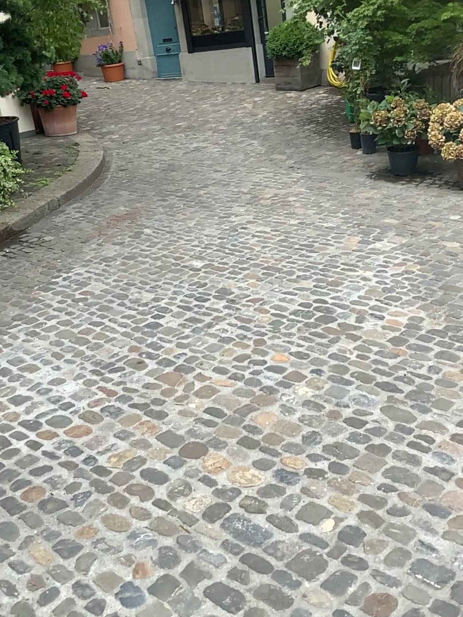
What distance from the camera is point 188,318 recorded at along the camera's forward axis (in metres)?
3.96

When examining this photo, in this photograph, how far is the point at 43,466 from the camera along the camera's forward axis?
2773mm

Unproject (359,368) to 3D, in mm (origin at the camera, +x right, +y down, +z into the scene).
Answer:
(579, 274, 3247)

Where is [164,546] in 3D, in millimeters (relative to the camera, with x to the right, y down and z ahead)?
(-209, 746, 2309)

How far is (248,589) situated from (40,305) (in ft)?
8.86

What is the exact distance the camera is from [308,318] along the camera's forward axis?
3793mm

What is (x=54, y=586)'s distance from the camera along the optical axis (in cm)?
220

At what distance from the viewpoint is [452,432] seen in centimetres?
271

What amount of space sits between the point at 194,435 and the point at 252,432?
23cm

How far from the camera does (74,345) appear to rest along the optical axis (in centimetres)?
378

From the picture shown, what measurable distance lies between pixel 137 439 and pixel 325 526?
901 millimetres

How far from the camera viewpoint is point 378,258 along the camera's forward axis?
4.47m

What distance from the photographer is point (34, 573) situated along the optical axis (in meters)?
2.26

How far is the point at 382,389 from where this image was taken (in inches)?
121

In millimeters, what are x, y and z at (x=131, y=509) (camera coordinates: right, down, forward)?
(-339, 680, 2485)

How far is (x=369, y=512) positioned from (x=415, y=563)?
255 millimetres
